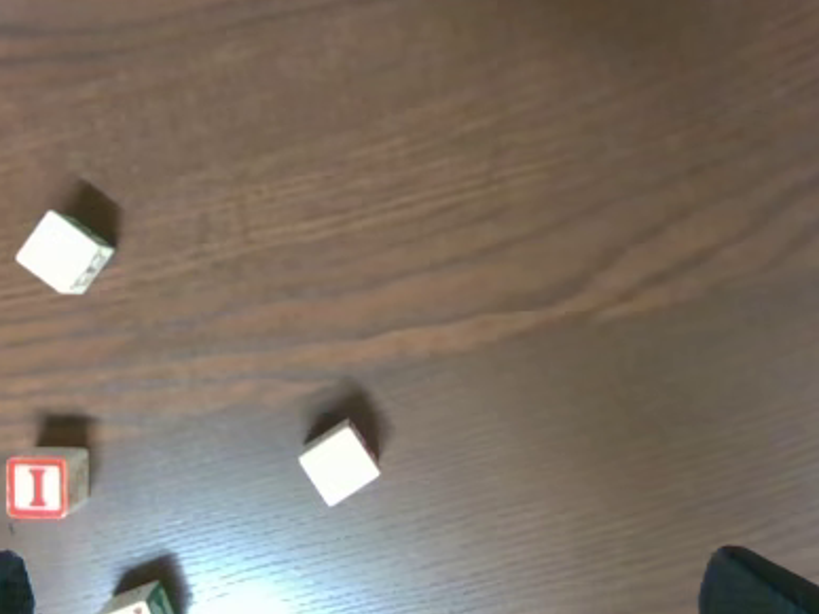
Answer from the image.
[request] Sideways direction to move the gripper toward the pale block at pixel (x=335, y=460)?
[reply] Left.
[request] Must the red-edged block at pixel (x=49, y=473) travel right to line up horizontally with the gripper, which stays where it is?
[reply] Yes.
